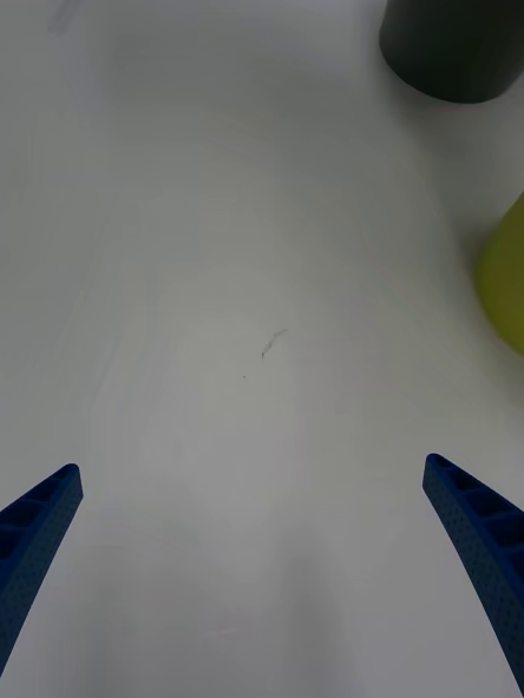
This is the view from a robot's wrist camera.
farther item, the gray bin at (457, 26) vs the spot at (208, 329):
the gray bin at (457, 26)
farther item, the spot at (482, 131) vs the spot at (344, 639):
the spot at (482, 131)
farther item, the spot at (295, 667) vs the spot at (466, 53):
the spot at (466, 53)
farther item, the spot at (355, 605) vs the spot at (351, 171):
the spot at (351, 171)
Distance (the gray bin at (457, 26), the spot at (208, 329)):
36.9 cm
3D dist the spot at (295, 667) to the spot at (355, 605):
5.2 cm
